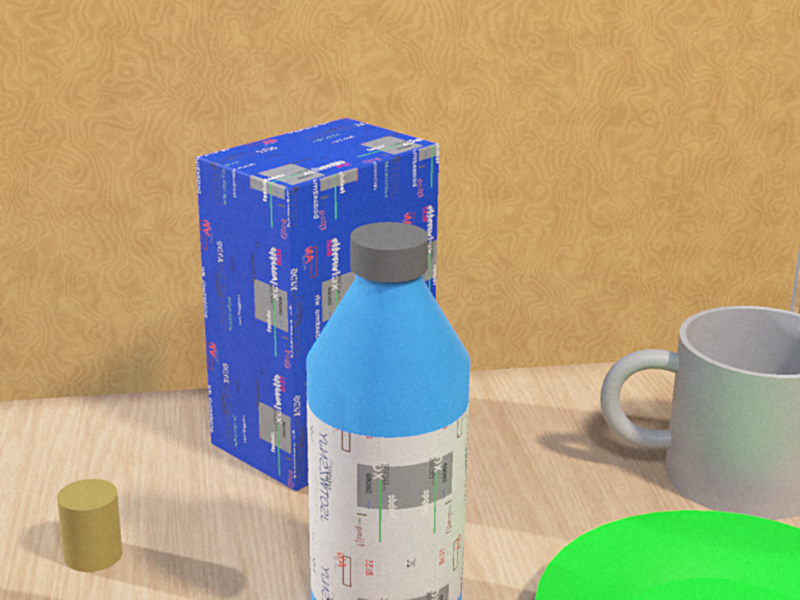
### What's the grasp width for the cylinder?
1.0 inches

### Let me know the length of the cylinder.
1.6 inches

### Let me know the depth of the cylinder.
23.1 inches

